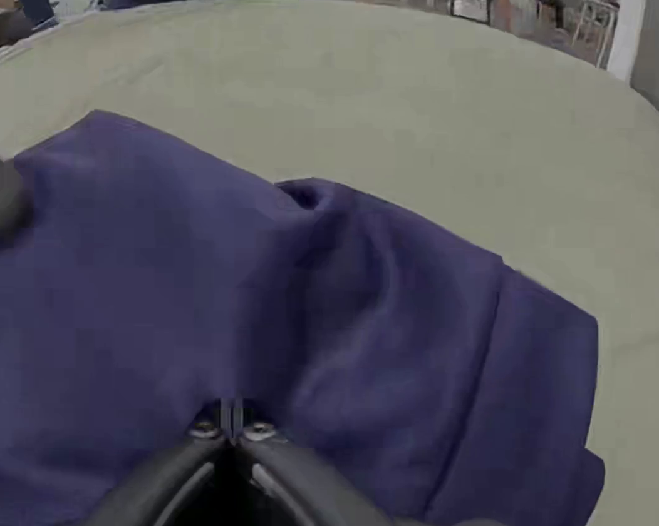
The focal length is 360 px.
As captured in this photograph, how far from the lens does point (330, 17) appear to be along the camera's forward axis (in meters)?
0.584

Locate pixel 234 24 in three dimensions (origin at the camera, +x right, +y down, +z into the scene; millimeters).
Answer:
(-144, -425, 522)

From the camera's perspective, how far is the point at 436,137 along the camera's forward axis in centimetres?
26.7

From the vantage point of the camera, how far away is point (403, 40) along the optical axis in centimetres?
47.9

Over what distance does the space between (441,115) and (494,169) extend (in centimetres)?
8.2

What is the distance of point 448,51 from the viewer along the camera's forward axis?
46.7 centimetres

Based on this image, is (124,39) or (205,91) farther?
(124,39)

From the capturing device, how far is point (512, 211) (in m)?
0.216

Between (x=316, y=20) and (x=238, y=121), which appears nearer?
(x=238, y=121)

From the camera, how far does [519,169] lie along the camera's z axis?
252 mm

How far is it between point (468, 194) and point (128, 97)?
328mm

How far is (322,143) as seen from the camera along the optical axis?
0.245 metres

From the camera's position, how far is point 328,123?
266mm

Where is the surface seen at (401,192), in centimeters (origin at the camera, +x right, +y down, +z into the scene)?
(4.5, -4.2, 21.6)

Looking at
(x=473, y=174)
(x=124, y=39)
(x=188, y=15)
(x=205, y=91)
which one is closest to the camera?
(x=473, y=174)

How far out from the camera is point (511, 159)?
10.23 inches

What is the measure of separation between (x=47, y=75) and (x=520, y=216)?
0.643 m

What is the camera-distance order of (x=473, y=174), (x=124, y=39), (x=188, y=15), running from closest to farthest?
(x=473, y=174)
(x=124, y=39)
(x=188, y=15)

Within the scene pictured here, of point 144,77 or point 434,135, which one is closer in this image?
point 434,135

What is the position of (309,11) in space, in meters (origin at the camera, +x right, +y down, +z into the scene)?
(-0.011, -0.521, 0.627)

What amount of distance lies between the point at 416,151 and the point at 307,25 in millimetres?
425

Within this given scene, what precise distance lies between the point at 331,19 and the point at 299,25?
0.308 feet

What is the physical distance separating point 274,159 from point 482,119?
0.684 feet
